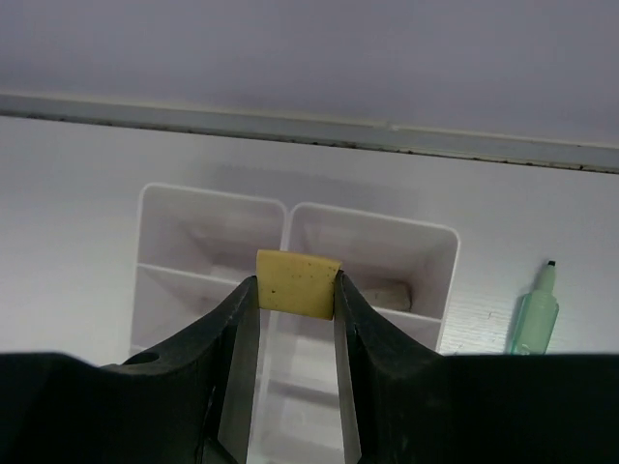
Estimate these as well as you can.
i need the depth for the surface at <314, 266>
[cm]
14.7 cm.
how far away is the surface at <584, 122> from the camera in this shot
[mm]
342 mm.
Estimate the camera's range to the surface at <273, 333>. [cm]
23.2 cm.
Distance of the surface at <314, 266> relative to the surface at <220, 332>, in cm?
6.3 cm.
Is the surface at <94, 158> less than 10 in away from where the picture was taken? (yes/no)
No.
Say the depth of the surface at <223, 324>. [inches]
3.7 in.
